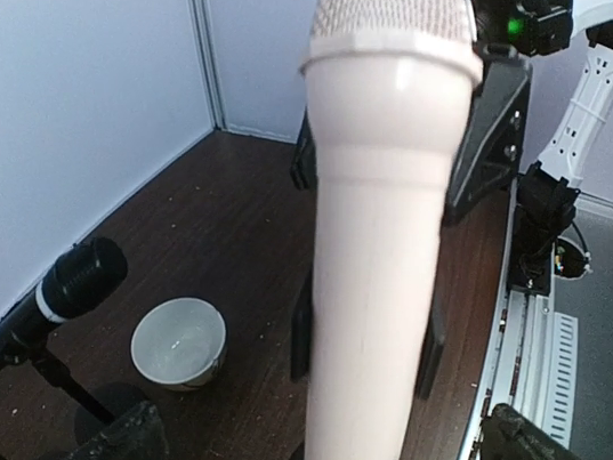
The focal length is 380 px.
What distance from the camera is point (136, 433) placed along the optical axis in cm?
8.1

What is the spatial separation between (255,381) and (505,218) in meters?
0.49

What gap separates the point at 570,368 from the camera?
1.282ft

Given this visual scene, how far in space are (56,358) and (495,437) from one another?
0.36 m

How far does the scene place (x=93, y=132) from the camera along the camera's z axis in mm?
651

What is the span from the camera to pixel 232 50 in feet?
2.75

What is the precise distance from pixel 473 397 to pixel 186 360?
0.35 meters

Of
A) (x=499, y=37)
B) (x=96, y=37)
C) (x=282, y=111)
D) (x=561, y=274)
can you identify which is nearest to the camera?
(x=499, y=37)

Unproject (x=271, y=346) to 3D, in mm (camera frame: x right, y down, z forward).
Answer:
(-45, 146, 468)

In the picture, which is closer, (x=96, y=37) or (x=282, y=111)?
(x=96, y=37)

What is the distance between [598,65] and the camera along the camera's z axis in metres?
0.36

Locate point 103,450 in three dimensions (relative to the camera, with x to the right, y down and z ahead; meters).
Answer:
(-0.047, 0.050, 0.070)

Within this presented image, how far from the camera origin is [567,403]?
1.173 ft

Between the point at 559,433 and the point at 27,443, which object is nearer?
the point at 559,433

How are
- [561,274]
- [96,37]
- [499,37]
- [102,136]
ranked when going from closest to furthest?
[499,37]
[561,274]
[96,37]
[102,136]

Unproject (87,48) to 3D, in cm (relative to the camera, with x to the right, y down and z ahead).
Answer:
(-40.7, -33.4, 58.1)

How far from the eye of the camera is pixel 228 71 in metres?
0.88

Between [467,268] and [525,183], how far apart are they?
0.505 ft

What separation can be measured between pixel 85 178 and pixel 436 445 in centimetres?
72.8

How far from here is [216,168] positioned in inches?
31.24

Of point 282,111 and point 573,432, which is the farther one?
point 282,111

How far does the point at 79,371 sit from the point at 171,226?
30.3 cm

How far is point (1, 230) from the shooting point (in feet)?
1.70
